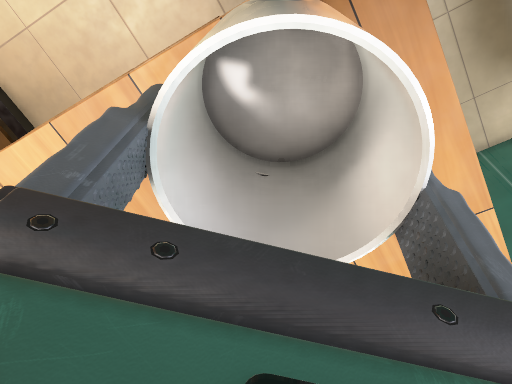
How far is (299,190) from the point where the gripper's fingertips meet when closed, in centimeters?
4.1

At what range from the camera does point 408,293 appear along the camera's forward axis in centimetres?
7.5

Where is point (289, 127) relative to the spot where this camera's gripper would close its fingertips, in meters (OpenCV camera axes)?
(0.007, -0.014, 0.051)

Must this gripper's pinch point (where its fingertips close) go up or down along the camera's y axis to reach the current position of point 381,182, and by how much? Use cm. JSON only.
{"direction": "down", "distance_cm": 1.9}

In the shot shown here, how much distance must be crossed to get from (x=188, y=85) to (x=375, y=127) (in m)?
0.090

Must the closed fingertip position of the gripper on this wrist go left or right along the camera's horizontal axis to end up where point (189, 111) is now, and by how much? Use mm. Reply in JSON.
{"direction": "left", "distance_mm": 44}

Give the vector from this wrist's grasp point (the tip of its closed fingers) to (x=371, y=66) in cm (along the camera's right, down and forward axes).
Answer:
(4.1, -3.4, 0.3)

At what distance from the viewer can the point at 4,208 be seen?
0.226 ft

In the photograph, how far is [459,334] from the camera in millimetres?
69

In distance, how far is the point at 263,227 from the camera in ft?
0.620

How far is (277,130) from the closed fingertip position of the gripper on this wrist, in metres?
0.054

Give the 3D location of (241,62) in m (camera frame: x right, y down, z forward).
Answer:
(-0.008, -0.069, 0.218)

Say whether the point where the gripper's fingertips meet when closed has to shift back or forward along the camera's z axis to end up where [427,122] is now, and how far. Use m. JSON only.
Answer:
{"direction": "back", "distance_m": 0.052}

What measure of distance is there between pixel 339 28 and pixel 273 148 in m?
0.126

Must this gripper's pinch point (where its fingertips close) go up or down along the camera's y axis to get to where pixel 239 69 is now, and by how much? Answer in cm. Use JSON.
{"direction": "up", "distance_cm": 4.3}

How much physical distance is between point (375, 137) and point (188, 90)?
0.294 ft

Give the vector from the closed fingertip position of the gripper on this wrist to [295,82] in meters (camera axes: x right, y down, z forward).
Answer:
(0.010, -0.036, 0.038)

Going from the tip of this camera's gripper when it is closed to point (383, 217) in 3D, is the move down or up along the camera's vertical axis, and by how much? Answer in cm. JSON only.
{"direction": "down", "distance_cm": 3.3}

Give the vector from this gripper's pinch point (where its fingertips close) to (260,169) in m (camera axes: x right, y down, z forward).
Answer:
(-0.009, 0.010, 0.052)

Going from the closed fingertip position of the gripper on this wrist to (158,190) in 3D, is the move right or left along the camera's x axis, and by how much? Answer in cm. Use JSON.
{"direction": "left", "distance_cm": 4.7}
